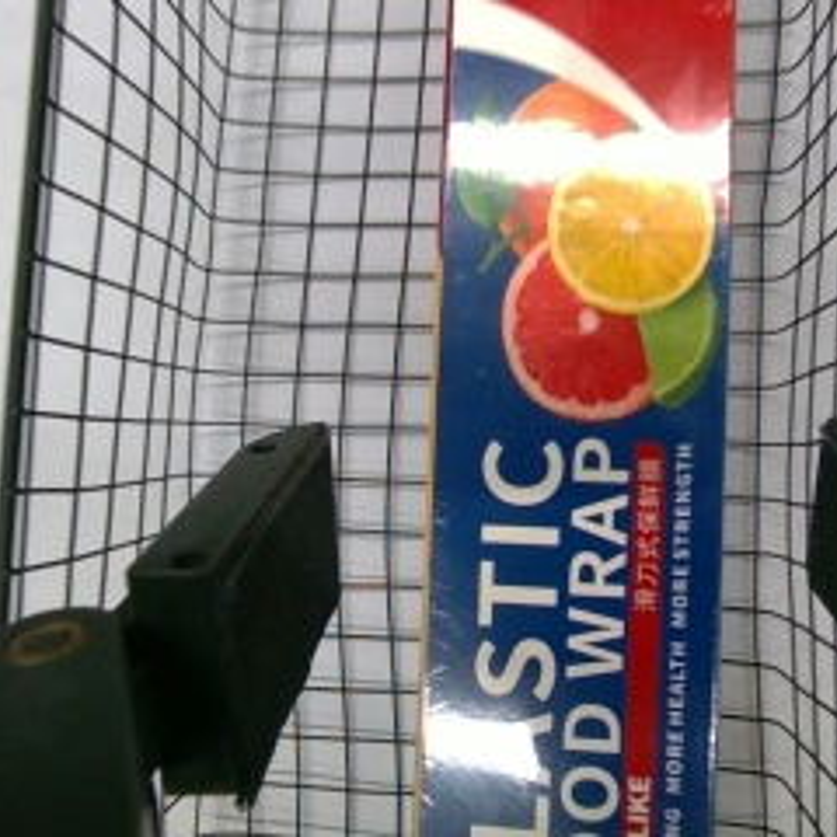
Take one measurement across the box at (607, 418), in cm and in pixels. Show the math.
True span ≈ 5.0 cm
Edge pixels: (434, 414), (723, 422)
Span in the image = √((723 - 434)² + (422 - 414)²) = 289 px
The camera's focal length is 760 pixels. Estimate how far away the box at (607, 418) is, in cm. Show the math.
Distance = focal length × true span / span in the image = 760 × 5.0 / 289 = 13.1 cm
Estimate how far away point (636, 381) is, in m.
0.130
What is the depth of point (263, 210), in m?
0.198
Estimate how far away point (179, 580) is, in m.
0.064
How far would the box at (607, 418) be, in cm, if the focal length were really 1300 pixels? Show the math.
Distance = focal length × true span / span in the image = 1300 × 5.0 / 289 = 22.5 cm
